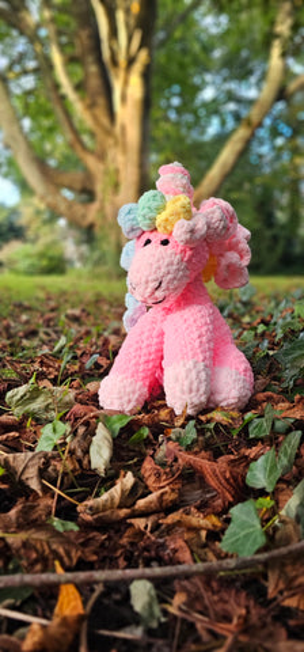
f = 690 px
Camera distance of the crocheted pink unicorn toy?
27 in

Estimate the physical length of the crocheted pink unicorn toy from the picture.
9 in

